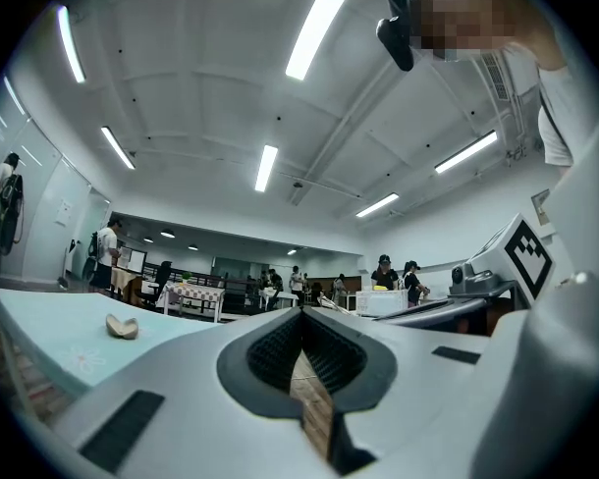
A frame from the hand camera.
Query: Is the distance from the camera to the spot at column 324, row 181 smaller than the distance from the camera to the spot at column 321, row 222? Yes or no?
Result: Yes.
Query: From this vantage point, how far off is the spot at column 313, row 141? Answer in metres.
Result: 2.50 m.
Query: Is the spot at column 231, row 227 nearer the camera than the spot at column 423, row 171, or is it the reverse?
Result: The spot at column 423, row 171.
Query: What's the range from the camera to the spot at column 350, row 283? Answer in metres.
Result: 5.26 m.
